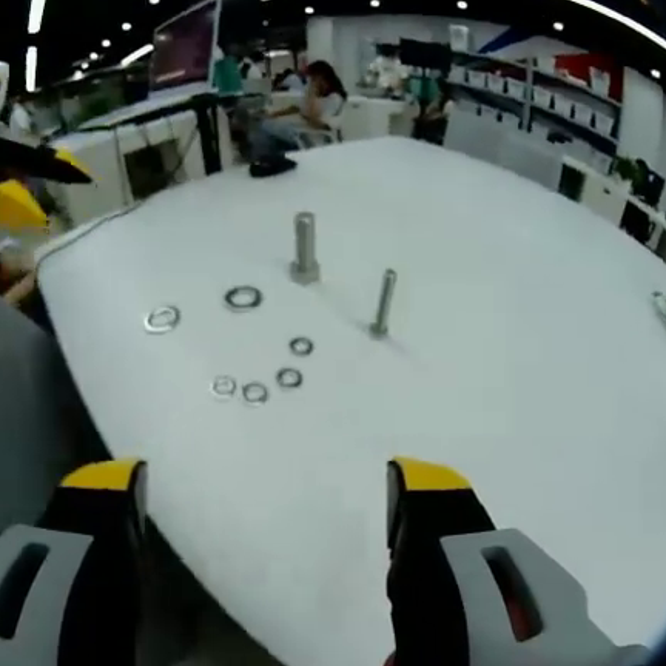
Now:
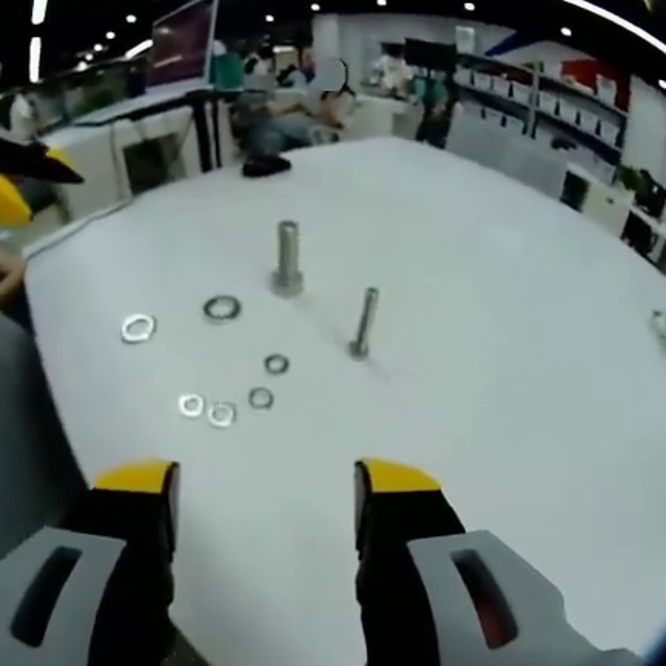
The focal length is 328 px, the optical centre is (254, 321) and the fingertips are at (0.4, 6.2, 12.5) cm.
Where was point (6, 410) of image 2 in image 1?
[32, 403]
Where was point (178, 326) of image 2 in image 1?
[200, 315]
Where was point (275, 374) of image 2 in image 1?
[300, 355]
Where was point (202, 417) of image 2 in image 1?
[233, 397]
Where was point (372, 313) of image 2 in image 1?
[390, 297]
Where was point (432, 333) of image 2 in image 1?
[446, 312]
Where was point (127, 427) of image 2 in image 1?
[158, 412]
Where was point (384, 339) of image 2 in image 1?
[402, 321]
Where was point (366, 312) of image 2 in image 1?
[384, 295]
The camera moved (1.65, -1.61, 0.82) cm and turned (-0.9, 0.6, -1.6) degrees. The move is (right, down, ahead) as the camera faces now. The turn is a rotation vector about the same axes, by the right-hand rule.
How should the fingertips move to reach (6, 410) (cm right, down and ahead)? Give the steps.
Same point in image 1: (32, 403)
Lens distortion: too large to triangulate
Estimated depth ≈ 19.9 cm
Right of the camera ≈ -19.7 cm
Down from the camera ≈ 7.1 cm
From the fingertips = (right, down, depth) - fingertips = (-19.7, 7.1, 19.9) - (0.4, 6.2, 12.5) = (-20.1, 0.9, 7.4) cm
Between the fingers? no
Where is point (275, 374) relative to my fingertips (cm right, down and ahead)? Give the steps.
Same point in image 1: (300, 355)
Lens distortion: small
With the camera's turn undone = (300, 355) rotated by (0.9, -0.6, 1.6) degrees = (296, 351)
Shift in y = 351 - 374 = -23 px
Pixels from centre = 351 - 321 = 30 px
Depth = (focal length · move down - pixels from centre · move ahead) / shift = (328 · (-1.61) - 30 · 0.82) / (-23) = (-528.08 - 24.6) / (-23) = -552.68 / (-23) = 24.0 cm
Right of the camera = (x - centre x) · depth / focal length = (275 - 254) · 24.0 / 328 = 1.5 cm
Down from the camera = (y - centre y) · depth / focal length = (374 - 321) · 24.0 / 328 = 3.9 cm
From the fingertips = (right, down, depth) - fingertips = (1.5, 3.9, 24.0) - (0.4, 6.2, 12.5) = (1.1, -2.3, 11.5) cm
Between the fingers? no
